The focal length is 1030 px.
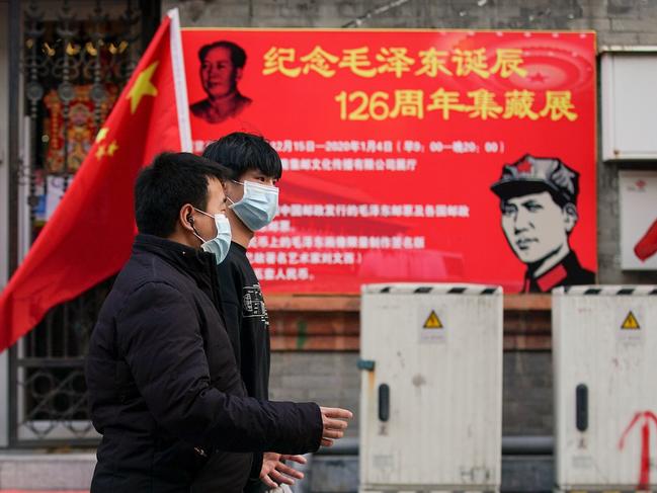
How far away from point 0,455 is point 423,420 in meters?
2.92

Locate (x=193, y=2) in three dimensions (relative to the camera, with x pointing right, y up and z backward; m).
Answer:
(-0.91, 1.65, -7.00)

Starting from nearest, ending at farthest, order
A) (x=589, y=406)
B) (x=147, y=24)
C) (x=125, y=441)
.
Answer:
(x=125, y=441) → (x=589, y=406) → (x=147, y=24)

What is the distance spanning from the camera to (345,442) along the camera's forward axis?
21.6 feet

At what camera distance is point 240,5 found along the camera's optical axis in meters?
7.04

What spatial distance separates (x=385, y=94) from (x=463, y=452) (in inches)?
97.5

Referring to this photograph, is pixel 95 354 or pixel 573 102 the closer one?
pixel 95 354

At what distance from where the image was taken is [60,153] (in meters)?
7.19

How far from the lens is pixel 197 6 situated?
700 centimetres

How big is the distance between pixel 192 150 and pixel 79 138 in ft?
2.95

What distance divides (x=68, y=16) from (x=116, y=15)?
0.36m

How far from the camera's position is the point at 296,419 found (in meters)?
2.45

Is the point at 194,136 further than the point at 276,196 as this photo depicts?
Yes

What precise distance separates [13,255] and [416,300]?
297cm

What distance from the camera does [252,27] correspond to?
702 centimetres

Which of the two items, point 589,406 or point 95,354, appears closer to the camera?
point 95,354

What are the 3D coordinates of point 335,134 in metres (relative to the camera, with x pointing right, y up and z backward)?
(0.05, 0.76, -6.97)

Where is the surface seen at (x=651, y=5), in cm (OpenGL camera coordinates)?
(223, 167, -715)

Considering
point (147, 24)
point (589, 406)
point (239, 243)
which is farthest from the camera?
point (147, 24)

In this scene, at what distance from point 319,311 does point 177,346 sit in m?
4.60

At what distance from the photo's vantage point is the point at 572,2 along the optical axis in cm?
710

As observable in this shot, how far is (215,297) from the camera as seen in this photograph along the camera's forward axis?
8.94 feet

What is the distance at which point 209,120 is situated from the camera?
699 cm
